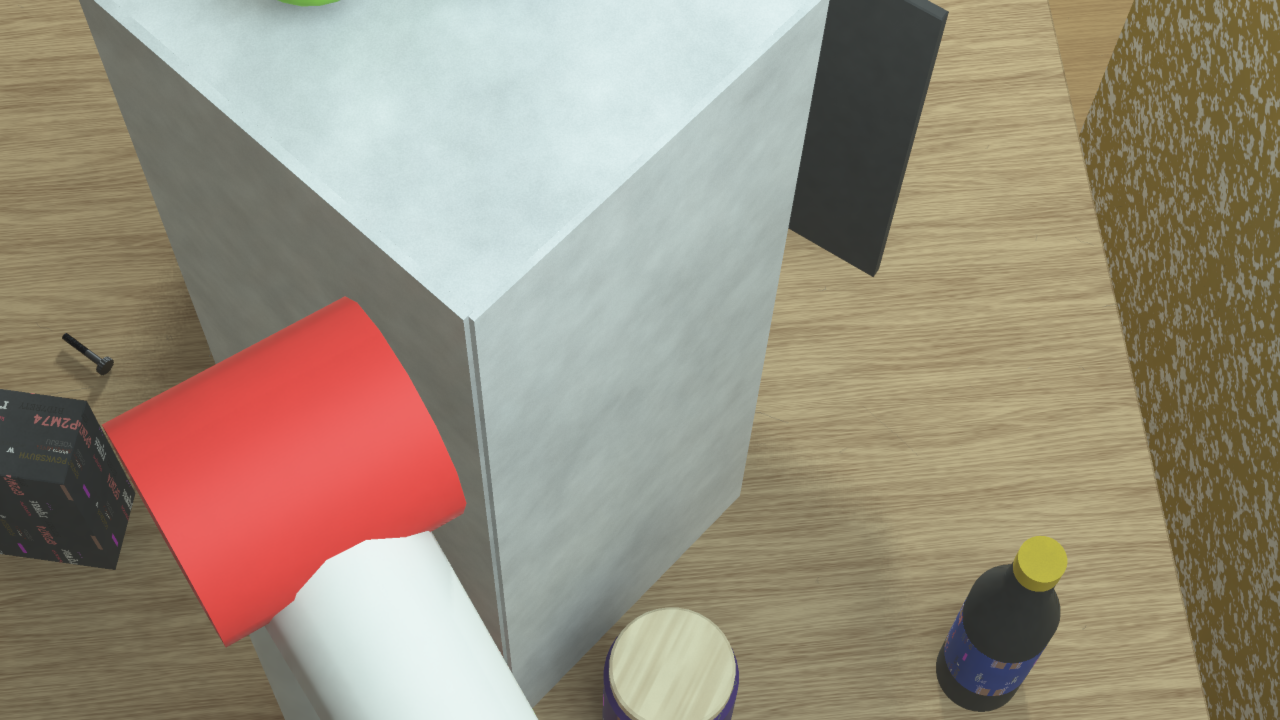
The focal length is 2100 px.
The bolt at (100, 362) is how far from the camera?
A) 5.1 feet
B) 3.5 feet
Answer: A
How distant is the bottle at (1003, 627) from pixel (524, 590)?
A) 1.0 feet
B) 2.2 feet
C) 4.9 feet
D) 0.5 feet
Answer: A
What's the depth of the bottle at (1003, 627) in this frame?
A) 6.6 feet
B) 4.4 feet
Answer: B
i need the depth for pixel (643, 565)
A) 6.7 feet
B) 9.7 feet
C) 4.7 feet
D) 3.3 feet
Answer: C
